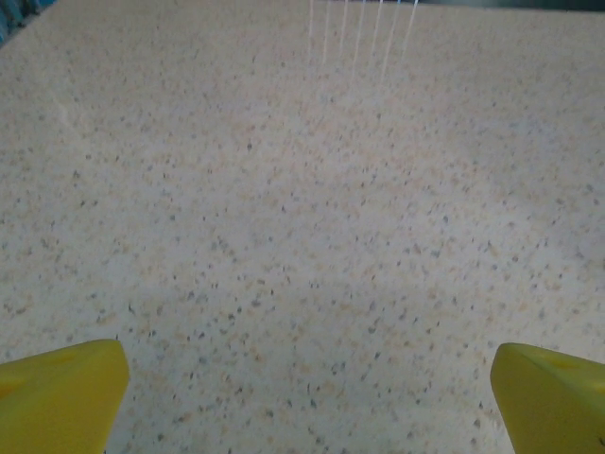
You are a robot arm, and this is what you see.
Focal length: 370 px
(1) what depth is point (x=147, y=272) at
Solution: 17.9 centimeters
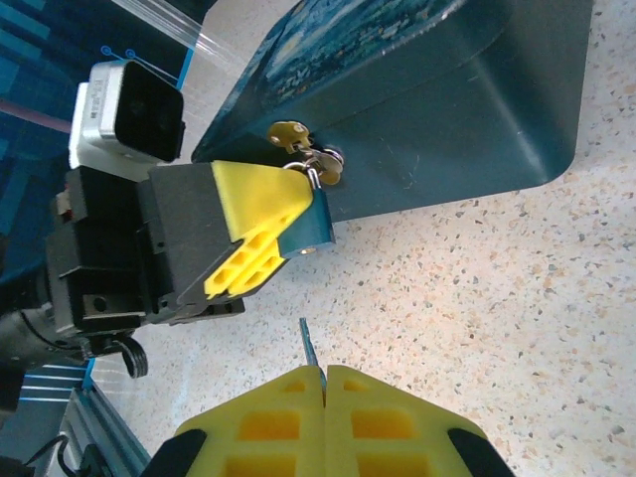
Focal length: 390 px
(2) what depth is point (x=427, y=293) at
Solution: 19.8 centimeters
